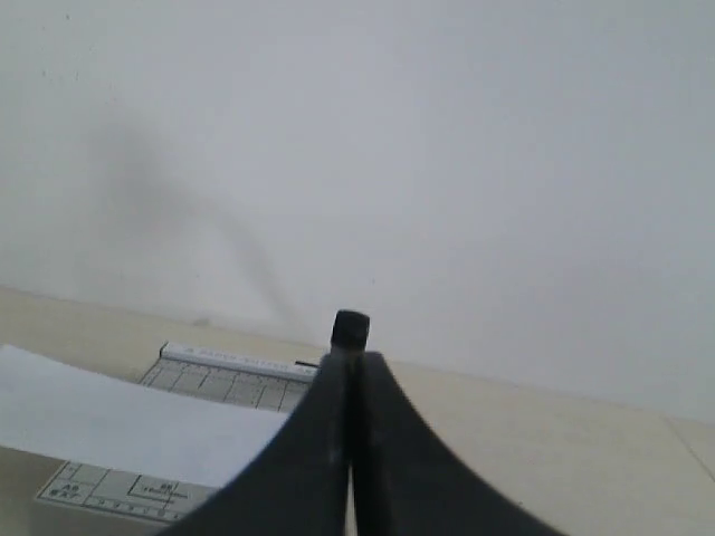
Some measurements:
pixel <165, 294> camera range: 70.5 cm
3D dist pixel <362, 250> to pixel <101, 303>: 34.9 cm
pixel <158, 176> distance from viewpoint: 66.1 cm
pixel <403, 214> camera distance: 64.6 cm
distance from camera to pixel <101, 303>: 71.7 cm
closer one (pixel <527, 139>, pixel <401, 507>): Pixel <401, 507>
